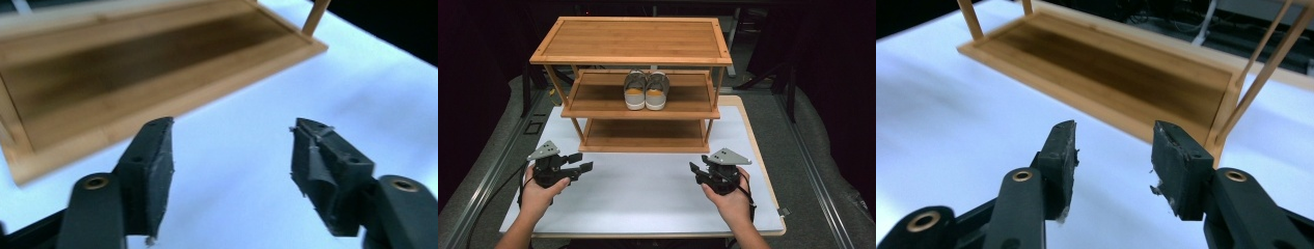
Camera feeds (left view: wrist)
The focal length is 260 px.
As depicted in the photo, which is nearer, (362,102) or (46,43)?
(46,43)

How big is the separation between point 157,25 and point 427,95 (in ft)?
1.443

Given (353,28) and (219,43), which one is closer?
(219,43)

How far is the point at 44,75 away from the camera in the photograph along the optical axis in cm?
27.4

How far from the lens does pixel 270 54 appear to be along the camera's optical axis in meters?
0.399

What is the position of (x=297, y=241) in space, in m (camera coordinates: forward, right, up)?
(0.216, 0.065, -0.097)

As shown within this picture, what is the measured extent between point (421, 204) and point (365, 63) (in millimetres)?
456

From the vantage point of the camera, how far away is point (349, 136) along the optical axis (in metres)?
0.318

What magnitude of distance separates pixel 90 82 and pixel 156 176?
24.7 centimetres

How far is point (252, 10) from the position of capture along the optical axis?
1.617ft

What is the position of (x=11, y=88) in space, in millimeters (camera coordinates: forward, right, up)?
(253, -211, 36)

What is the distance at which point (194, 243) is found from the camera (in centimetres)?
19.8

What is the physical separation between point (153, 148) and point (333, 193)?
0.183 feet

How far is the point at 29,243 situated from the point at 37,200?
16.6cm

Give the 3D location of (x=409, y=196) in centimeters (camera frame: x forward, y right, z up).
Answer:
(6.5, 4.7, -1.8)

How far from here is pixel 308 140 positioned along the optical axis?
89 mm

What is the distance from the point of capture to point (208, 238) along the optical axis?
0.663ft

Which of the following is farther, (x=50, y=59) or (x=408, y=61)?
(x=408, y=61)

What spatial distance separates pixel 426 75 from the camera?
18.27 inches

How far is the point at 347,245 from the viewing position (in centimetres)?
22.3

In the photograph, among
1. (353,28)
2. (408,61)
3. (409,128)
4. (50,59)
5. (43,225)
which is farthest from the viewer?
(353,28)

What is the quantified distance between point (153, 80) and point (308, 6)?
445 mm

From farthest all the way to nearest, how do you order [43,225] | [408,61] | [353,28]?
[353,28] > [408,61] > [43,225]
